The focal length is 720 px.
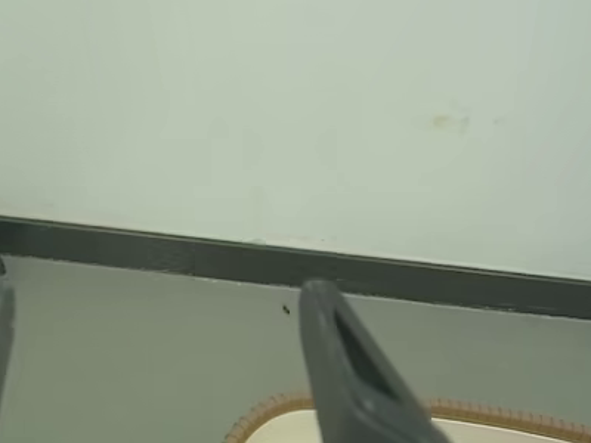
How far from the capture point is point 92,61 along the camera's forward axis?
2.005ft

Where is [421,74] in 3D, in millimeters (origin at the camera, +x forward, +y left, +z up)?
(632, -102, 121)

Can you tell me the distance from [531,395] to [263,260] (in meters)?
0.280

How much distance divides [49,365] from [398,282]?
1.187 feet

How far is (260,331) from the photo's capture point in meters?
0.706

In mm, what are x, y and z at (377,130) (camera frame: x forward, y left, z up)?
(663, -70, 79)

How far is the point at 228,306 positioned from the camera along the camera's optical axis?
727 millimetres

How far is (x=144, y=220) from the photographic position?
2.344ft

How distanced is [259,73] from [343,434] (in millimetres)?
553

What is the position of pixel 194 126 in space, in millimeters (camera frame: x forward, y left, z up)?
(653, 91, 87)

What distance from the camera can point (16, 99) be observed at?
0.629 meters

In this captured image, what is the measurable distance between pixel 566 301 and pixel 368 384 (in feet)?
2.401

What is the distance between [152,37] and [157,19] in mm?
16

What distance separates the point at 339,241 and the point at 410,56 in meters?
0.197

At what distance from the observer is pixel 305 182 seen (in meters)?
0.692

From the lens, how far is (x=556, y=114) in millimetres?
658

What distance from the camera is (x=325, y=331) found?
105 millimetres

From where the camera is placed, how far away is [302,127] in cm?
65.8
